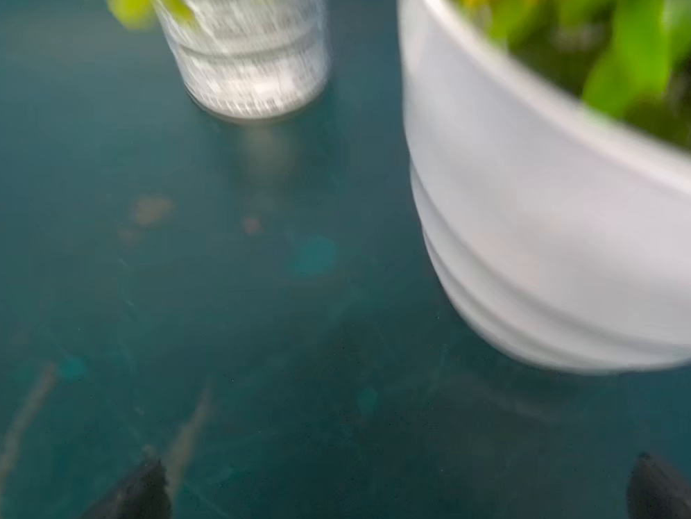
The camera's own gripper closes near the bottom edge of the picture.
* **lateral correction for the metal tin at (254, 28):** left
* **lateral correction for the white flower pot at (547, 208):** right
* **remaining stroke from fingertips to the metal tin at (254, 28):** 13.5 cm
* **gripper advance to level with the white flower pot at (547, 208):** 0.9 cm
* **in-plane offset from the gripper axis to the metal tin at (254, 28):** 4.9 cm left; 6.7 cm up
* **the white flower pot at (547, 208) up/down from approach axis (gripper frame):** 5.3 cm up
